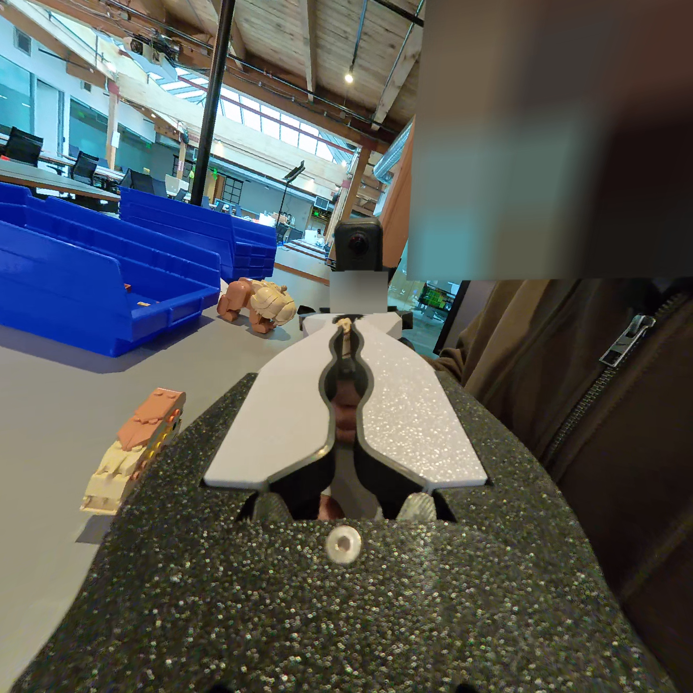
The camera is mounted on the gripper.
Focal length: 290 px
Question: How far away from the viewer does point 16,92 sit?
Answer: Point 16,92 sits about 191.0 inches away.

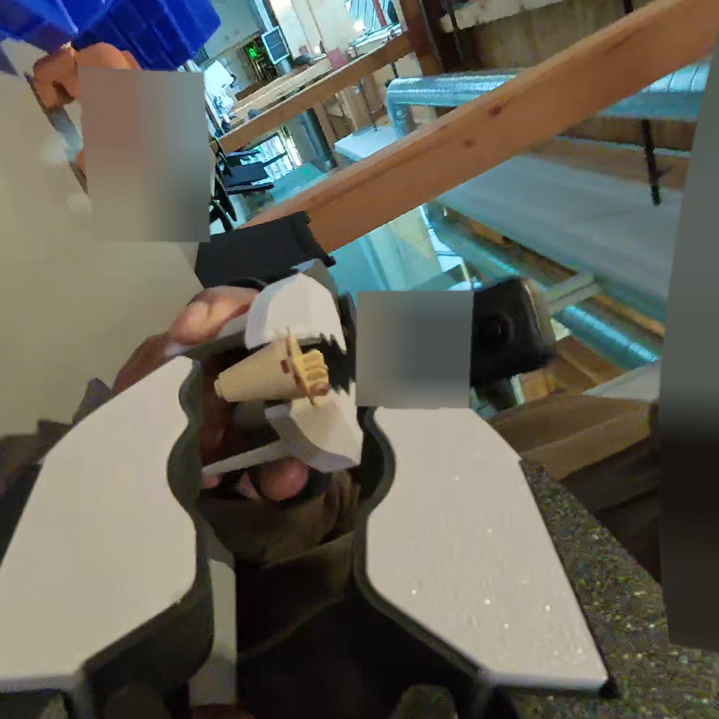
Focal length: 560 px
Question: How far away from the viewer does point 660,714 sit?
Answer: Point 660,714 sits about 2.4 inches away.

